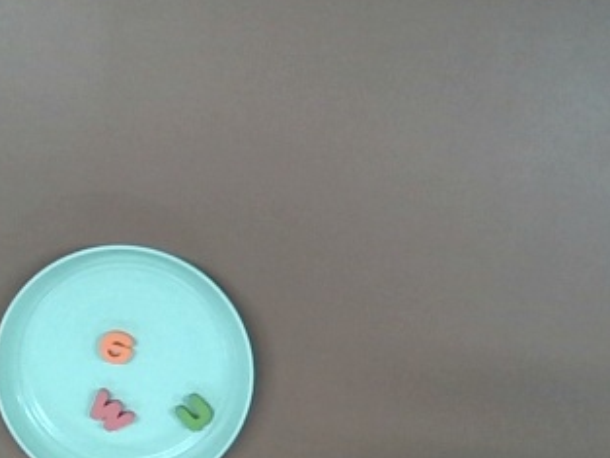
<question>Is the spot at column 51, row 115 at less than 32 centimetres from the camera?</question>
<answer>no</answer>
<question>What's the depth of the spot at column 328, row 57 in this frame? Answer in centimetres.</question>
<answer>57.1 centimetres</answer>
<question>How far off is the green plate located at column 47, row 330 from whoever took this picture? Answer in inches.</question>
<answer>22.1 inches</answer>
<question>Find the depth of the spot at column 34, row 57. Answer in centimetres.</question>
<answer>54.9 centimetres</answer>
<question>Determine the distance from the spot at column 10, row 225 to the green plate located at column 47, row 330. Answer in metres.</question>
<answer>0.086 metres</answer>
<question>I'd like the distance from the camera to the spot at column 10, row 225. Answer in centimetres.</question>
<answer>55.9 centimetres</answer>
